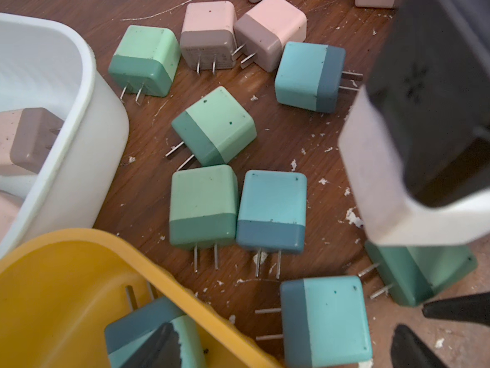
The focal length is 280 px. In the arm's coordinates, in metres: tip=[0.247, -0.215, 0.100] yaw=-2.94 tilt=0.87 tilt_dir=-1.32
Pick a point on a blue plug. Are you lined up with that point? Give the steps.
Blue plug: at (330, 321)
Spot straight below the gripper: (286, 319)
Offset right in the image ≈ 0.022 m
Offset up in the image ≈ 0.000 m
Image right, in the arm's axes = (cos(yaw), sin(yaw)) = (cos(-2.94), sin(-2.94)) = (-0.980, -0.200)
Image up, in the arm's axes = (-sin(yaw), cos(yaw)) = (0.200, -0.980)
Move = offset right × image right + offset up × image up = 0.022 × (-0.980, -0.200) + 0.000 × (0.200, -0.980) = (-0.022, -0.004) m
Target = tip + move = (0.247, -0.215) + (-0.022, -0.004) = (0.225, -0.219) m
Length of the move = √((-0.022)² + (-0.004)²) = 0.022 m
Lined up (within 0.02 m)? 0.022 ≥ 0.02, so no
